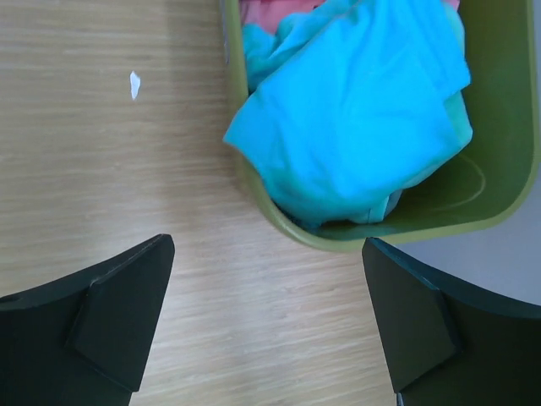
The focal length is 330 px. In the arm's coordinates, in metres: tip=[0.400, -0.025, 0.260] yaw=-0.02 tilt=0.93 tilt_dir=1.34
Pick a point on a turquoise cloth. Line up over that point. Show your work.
Turquoise cloth: pixel (344, 124)
Going straight down, the gripper lands at: (213, 223)
Gap right in the image ≈ 0.080 m
Gap up in the image ≈ 0.079 m
Image right, in the arm's axes = (cos(yaw), sin(yaw)) = (cos(-0.02), sin(-0.02)) = (1.000, -0.020)
Image up, in the arm's axes = (-sin(yaw), cos(yaw)) = (0.020, 1.000)
Move = gap right · image right + gap up · image up = 0.080 · (1.000, -0.020) + 0.079 · (0.020, 1.000) = (0.082, 0.077) m
New position = tip + move = (0.400, -0.025) + (0.082, 0.077) = (0.482, 0.052) m
Length of the move = √(0.082² + 0.077²) = 0.112 m
Already lined up (within 0.02 m)? 0.112 ≥ 0.02, so no
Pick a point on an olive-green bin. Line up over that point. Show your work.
Olive-green bin: pixel (485, 182)
Going straight down, the gripper lands at: (213, 223)
Gap right in the image ≈ 0.255 m
Gap up in the image ≈ 0.044 m
Image right, in the arm's axes = (cos(yaw), sin(yaw)) = (cos(-0.02), sin(-0.02)) = (1.000, -0.020)
Image up, in the arm's axes = (-sin(yaw), cos(yaw)) = (0.020, 1.000)
Move = gap right · image right + gap up · image up = 0.255 · (1.000, -0.020) + 0.044 · (0.020, 1.000) = (0.256, 0.039) m
New position = tip + move = (0.400, -0.025) + (0.256, 0.039) = (0.656, 0.014) m
Length of the move = √(0.256² + 0.039²) = 0.259 m
Already lined up (within 0.02 m)? 0.259 ≥ 0.02, so no
